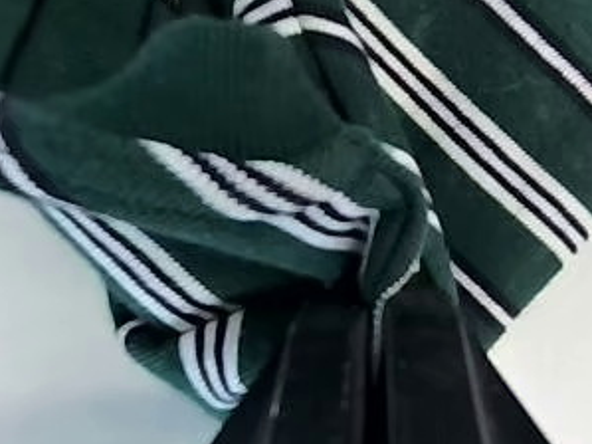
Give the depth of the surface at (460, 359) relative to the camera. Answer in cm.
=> 6.6
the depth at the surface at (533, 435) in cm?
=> 6.1
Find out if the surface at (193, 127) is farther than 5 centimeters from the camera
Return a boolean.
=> true
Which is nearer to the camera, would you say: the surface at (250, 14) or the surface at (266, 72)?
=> surface at (266, 72)
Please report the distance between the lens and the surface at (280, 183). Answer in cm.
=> 7.5
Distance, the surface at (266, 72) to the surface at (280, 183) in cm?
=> 1.5
